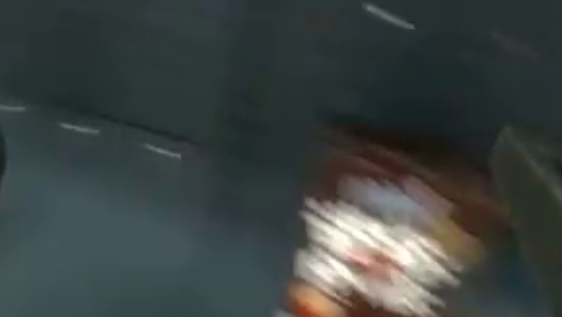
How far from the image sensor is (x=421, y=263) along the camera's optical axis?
1.435ft

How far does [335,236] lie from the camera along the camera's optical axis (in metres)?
0.431

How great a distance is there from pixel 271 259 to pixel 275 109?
121 mm

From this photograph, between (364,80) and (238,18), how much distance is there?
104 millimetres

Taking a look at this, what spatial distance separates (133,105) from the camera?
1.759 ft

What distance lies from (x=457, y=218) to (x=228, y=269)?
0.599ft

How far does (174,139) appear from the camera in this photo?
1.797 ft

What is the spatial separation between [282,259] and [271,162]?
81 millimetres

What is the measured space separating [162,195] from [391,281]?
0.212 m

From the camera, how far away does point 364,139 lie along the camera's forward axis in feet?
1.382

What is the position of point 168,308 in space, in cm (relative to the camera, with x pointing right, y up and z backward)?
(-8.4, -11.0, -46.5)

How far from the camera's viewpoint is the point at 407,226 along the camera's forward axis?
0.422 meters

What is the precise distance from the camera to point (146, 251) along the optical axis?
506 mm

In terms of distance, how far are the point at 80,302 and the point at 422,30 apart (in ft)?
1.017

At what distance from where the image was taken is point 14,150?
0.552 metres

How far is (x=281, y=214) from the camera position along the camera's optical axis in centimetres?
55.8

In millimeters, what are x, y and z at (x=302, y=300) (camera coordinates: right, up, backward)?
(14, -102, -468)

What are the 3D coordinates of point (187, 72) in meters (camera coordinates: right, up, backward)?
(-0.076, 0.068, -0.507)
